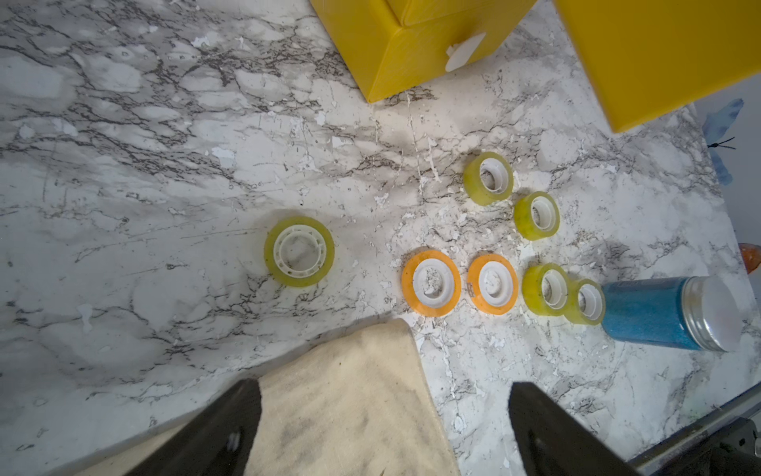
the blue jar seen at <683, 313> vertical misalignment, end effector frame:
Down 70 mm.
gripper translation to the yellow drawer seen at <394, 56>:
Right 8 mm, then up 115 mm, then forward 179 mm.
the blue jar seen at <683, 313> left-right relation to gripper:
Right.
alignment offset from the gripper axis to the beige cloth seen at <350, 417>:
Left 24 mm, then down 102 mm.
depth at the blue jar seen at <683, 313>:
236 mm.
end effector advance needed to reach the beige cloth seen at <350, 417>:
55 mm.
